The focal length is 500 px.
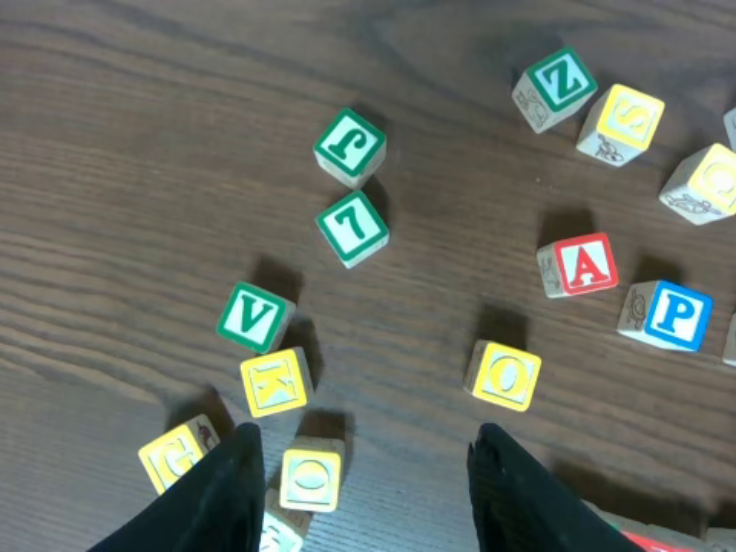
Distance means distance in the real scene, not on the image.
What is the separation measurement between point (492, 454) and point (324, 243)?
0.746 feet

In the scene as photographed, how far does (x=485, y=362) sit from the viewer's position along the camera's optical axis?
0.851ft

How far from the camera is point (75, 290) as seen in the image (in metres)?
0.297

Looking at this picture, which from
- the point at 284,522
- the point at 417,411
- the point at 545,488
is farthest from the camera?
the point at 417,411

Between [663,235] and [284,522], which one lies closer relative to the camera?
[284,522]

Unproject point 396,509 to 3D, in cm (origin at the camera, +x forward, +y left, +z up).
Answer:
(28.2, -1.6, -13.3)

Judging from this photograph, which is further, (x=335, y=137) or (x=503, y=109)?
(x=503, y=109)

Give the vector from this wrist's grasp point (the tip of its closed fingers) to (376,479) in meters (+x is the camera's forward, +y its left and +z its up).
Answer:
(0.189, -0.007, -0.082)

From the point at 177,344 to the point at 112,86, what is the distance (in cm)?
16.7

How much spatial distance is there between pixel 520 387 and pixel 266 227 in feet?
0.556

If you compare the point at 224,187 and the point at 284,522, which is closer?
the point at 284,522

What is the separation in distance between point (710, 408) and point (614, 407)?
0.055m

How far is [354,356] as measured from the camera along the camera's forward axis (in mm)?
291

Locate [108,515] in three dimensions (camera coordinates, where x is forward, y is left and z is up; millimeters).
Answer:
(285, 151, -139)

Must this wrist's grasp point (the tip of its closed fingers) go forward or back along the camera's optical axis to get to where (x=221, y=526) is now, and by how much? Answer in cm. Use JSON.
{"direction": "back", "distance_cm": 2.1}

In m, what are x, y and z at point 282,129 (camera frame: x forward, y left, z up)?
(0.304, 0.052, 0.090)

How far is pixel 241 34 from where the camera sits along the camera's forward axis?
310 mm

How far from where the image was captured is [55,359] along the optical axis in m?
0.293

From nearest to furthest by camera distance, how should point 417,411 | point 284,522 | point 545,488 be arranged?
point 545,488 → point 284,522 → point 417,411

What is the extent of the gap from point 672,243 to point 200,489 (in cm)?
30.6

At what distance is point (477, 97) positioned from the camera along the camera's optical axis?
0.304 m

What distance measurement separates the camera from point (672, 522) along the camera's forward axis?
279mm

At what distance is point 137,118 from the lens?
0.307 meters

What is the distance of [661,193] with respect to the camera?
0.959 feet

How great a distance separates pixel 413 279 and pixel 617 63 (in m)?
0.183

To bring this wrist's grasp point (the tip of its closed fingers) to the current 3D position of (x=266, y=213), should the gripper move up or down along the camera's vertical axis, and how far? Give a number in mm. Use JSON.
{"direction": "up", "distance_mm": 71}

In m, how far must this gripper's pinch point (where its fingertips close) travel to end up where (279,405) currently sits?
0.173
